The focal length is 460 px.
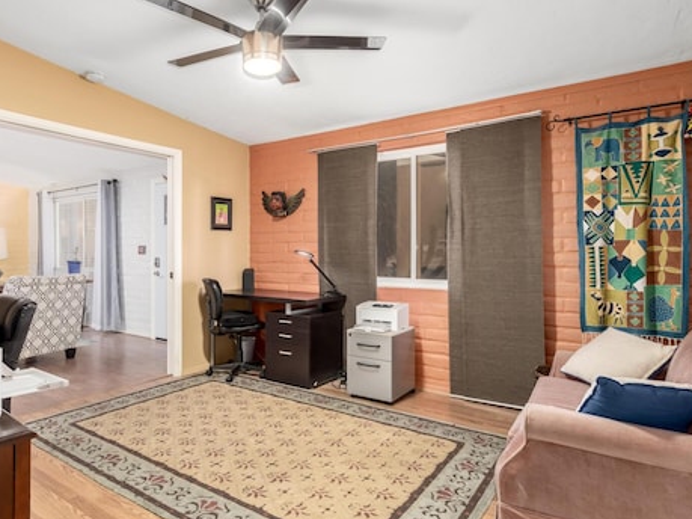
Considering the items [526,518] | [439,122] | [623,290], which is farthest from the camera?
[439,122]

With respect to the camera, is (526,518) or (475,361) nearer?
(526,518)

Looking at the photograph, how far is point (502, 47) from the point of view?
285cm

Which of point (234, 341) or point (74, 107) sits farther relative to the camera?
point (234, 341)

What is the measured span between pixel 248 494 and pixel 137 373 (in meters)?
2.49

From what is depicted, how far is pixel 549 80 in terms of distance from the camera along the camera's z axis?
3.27 meters

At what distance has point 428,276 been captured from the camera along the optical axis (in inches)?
157

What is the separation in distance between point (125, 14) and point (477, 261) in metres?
2.89

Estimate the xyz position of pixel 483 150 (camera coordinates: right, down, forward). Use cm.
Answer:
(101, -82, 356)

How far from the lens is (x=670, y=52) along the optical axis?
2.87 m

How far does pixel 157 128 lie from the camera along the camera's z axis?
13.0 ft

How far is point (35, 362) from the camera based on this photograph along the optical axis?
4609mm

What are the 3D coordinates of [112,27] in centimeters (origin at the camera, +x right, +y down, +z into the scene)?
(-146, -145, 273)

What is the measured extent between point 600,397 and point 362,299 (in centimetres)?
248

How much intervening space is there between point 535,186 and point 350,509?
7.92 ft

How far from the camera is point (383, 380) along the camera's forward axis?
11.7 feet

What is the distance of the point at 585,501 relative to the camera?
70.6 inches

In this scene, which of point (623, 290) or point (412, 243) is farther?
point (412, 243)

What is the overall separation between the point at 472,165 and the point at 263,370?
2513 millimetres

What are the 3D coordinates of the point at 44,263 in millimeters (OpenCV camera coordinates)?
(-4903, 62, 7076)

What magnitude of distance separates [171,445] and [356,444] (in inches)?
43.8

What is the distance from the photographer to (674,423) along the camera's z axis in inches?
70.5

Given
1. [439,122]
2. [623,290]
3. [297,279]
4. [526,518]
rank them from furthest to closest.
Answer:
[297,279] → [439,122] → [623,290] → [526,518]
